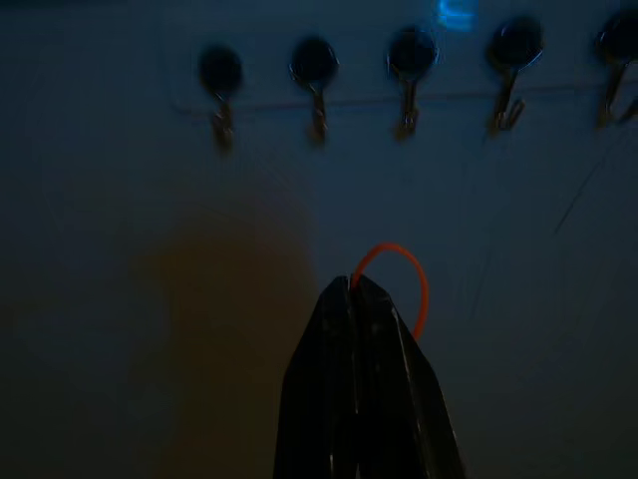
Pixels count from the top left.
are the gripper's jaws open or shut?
shut
Give me the range from the camera to the hooks at (316, 81). Report lengths in cm.
18.8cm
Could you tell me how far apart the spot at pixel (211, 154) and the spot at pixel (419, 170) really are, in cm?
10.4cm
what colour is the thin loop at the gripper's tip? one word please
orange
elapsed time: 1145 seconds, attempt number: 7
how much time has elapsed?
1145 seconds have elapsed.
From the hooks at (316, 81), how far is the spot at pixel (402, 88), in cm?
4.1cm
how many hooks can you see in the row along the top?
there are five hooks in view.
